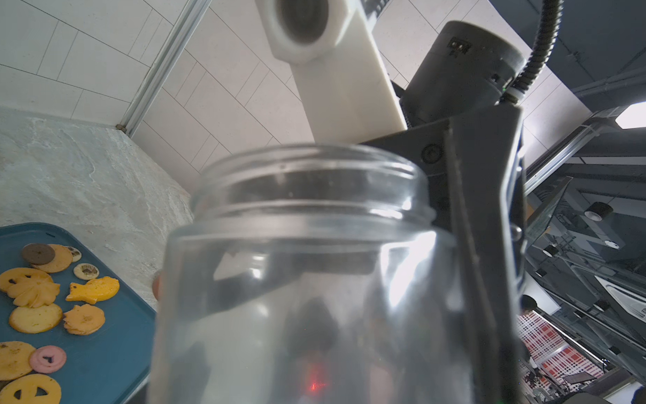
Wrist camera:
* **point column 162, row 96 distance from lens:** 72.3 centimetres
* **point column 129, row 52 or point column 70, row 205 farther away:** point column 129, row 52
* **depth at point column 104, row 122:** 64.2 centimetres
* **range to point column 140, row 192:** 53.7 centimetres
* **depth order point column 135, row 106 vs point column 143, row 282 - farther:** point column 135, row 106
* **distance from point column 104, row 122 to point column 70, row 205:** 38.7 centimetres
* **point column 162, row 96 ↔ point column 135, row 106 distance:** 8.3 centimetres
